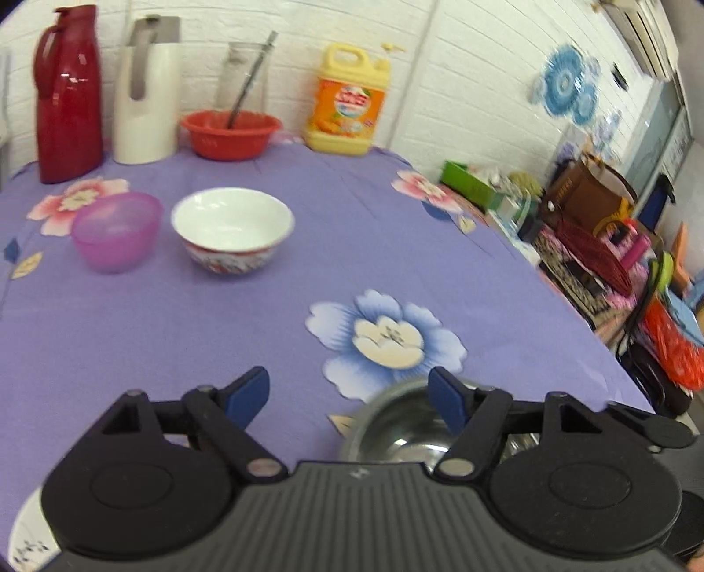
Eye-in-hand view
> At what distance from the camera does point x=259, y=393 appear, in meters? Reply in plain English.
The distance from the camera to point x=259, y=393 is 0.122 m.
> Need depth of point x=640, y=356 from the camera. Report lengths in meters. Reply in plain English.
Measured from the camera, point x=640, y=356 is 0.848 m away.
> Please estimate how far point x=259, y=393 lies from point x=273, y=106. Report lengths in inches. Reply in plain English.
Measured in 3D, the distance from point x=259, y=393 to point x=273, y=106 is 26.2 in.
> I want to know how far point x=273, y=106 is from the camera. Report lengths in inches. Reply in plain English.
The distance between the lens and point x=273, y=106 is 23.7 in.
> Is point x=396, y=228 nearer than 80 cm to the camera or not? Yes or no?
yes
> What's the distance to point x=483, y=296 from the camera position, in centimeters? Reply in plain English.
The distance from the camera to point x=483, y=296 is 37.3 cm.
